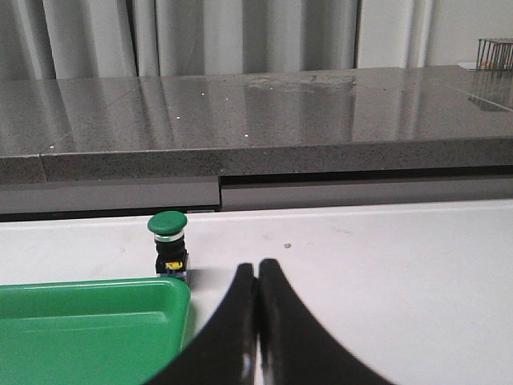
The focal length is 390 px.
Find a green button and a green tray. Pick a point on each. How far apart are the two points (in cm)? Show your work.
Green button: pixel (164, 224), depth ≈ 38.2 cm
Green tray: pixel (94, 332), depth ≈ 36.1 cm
Offset in the image plane ≈ 11.2 cm
Depth offset = 38.2 − 36.1 = 2.1 cm
Total distance = √(offset in the image plane² + depth offset²) = √(11.2² + 2.1²) = 11.4 cm
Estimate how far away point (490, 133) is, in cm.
52.8
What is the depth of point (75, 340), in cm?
35.2
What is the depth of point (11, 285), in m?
0.383
